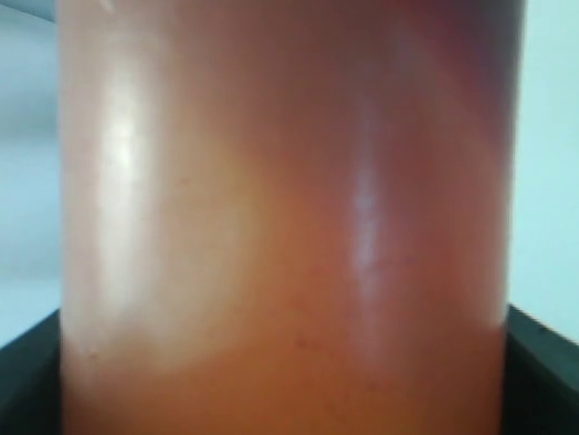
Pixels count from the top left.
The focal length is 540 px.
Estimate the distance from the camera to the bottle located at (276,224). In inches, please. Just the number.
2.8
At what distance from the camera does pixel (263,224) appear, in inches? Just the number.
2.8
Guess how far pixel (271,311) is from the lens. In inches, please. Just the number.
2.9
What's the distance from my viewpoint to pixel (74,423), in inches? Just the number.
3.5
Pixel (195,147) is how far from the camera, in inches? Just the number.
2.8
